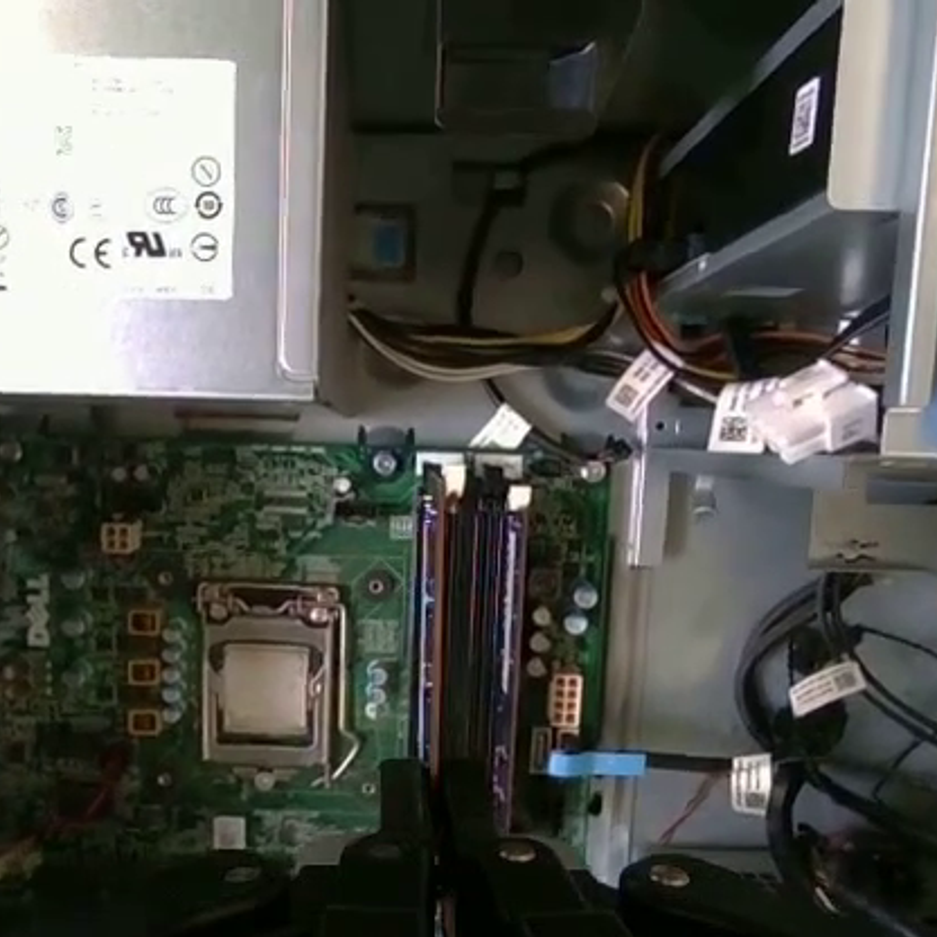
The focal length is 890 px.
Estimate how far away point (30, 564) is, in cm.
31.8
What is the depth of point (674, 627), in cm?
33.1
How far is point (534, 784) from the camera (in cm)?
31.8
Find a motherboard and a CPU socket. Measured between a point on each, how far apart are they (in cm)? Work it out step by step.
Motherboard: pixel (190, 625), depth ≈ 31.7 cm
CPU socket: pixel (275, 640), depth ≈ 31.4 cm
Gap in the image plane ≈ 3.1 cm
Depth gap = 31.7 - 31.4 = 0.3 cm
Total distance = √(gap in the image plane² + depth gap²) = √(3.1² + 0.3²) = 3.1 cm
